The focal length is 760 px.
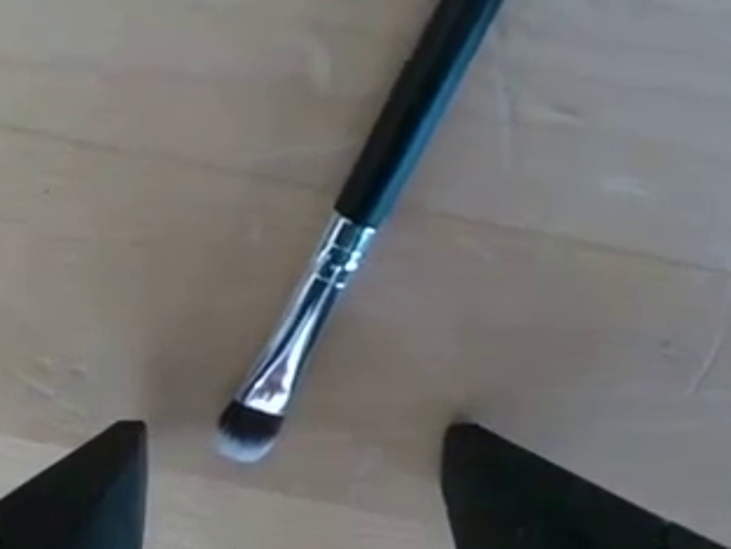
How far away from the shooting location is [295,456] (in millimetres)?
108

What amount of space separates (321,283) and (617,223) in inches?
1.42

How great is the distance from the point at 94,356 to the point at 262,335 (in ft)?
0.08

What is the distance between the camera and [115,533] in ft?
0.26

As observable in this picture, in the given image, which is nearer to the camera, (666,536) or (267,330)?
(666,536)

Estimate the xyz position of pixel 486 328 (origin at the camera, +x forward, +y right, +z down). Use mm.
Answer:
(102, 15, 7)

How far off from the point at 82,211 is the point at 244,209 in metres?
0.02

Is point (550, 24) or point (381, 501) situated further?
point (381, 501)

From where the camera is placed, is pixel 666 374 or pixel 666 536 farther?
pixel 666 374

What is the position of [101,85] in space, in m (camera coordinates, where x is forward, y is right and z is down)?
(0.088, -0.032, -0.023)

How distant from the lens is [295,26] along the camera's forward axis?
0.09 m

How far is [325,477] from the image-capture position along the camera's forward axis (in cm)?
10.9

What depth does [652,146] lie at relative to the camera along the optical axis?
9.4cm

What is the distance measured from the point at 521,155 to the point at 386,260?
0.02m

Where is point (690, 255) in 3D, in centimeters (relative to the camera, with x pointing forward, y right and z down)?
(9.9, 3.8, -0.2)

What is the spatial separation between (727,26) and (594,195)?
0.84 inches

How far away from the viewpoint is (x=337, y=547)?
11.4 centimetres

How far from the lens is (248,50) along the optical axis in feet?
0.29

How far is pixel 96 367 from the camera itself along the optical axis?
102 millimetres

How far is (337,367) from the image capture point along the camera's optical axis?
0.338ft
